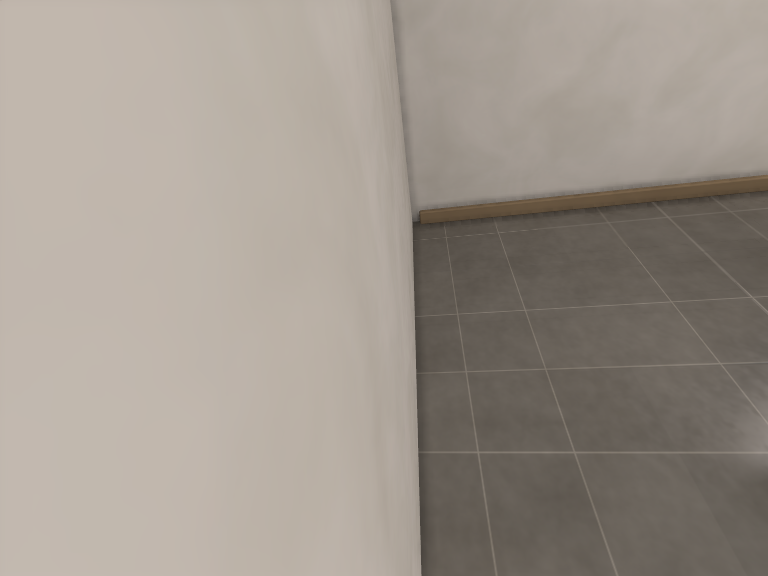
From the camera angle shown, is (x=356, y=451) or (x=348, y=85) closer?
(x=356, y=451)

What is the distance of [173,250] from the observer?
0.094m

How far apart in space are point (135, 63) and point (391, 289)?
0.566m

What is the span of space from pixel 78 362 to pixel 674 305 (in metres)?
1.825

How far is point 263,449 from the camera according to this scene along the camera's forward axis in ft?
0.443

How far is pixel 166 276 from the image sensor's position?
0.091 m

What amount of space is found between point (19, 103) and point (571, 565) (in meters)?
1.234

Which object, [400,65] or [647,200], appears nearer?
[400,65]

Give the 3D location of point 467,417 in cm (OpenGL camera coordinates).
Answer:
(30.2, -46.8, -115.2)

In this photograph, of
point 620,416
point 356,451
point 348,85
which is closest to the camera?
point 356,451

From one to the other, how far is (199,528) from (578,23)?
1932mm

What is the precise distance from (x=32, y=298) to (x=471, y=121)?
1.864 m

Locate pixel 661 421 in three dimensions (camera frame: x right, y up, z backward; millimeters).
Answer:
(914, -440, -1051)

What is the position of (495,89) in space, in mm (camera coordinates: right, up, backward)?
(534, 951, -1529)

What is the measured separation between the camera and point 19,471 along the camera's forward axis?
0.056 m

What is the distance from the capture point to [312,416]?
0.191 meters

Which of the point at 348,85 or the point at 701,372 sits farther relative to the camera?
the point at 701,372

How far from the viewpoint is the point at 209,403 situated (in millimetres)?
105

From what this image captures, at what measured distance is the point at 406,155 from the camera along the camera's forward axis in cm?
177.4

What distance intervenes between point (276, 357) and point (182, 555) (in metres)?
0.075

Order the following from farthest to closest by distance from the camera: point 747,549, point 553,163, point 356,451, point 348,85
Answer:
point 553,163, point 747,549, point 348,85, point 356,451

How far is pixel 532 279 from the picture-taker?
1.573 m

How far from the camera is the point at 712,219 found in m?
1.683
